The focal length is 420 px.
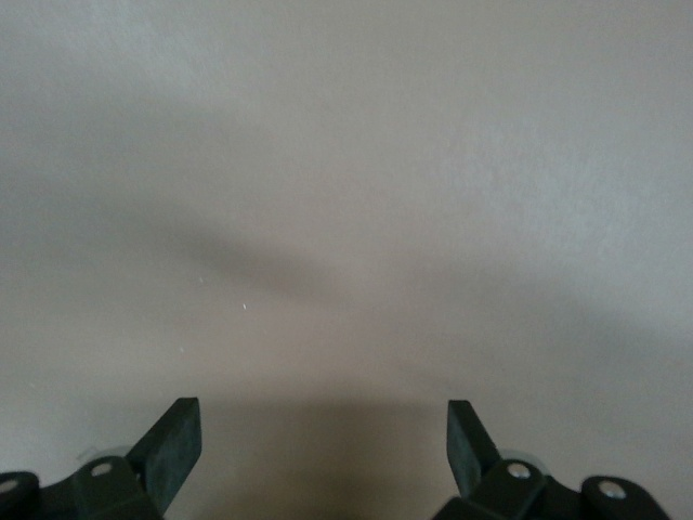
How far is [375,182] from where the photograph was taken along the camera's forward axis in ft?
0.921

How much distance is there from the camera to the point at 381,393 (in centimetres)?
32.2

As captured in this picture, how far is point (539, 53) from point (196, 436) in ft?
0.931

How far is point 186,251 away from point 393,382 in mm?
179

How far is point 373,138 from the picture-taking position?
0.273 meters

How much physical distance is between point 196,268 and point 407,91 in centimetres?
18.5

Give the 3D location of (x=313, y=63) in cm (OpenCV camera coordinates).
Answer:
(-2.3, -12.6, 26.1)

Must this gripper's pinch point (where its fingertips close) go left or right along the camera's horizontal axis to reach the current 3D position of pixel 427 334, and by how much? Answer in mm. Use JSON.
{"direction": "right", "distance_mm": 67}

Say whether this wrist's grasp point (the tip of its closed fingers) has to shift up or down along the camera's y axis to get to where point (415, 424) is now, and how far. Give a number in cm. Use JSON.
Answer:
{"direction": "down", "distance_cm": 6.3}

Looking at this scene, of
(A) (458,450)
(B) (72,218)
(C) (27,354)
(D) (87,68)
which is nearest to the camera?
(A) (458,450)

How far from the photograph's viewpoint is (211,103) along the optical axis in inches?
10.50

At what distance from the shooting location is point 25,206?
0.924 feet

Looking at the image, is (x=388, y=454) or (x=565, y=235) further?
(x=388, y=454)

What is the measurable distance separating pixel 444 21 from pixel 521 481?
256 millimetres

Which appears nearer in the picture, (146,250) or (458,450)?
(458,450)

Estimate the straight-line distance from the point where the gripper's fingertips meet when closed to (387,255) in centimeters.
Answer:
15.1

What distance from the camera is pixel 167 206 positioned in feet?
0.928

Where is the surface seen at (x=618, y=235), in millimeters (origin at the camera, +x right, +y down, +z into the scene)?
(188, -20, 292)

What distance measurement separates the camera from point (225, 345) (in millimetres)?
310

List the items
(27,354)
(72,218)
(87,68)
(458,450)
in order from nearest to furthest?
1. (458,450)
2. (87,68)
3. (72,218)
4. (27,354)

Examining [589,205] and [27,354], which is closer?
[589,205]

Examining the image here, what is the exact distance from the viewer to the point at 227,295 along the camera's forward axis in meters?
0.300

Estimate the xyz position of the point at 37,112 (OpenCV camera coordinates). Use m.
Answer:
(-0.200, -0.098, 0.266)

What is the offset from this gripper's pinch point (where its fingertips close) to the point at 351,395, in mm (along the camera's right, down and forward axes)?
(11, 38, 158)

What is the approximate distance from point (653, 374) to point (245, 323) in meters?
0.312

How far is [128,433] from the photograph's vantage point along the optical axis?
12.91 inches

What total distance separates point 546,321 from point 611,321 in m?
0.049
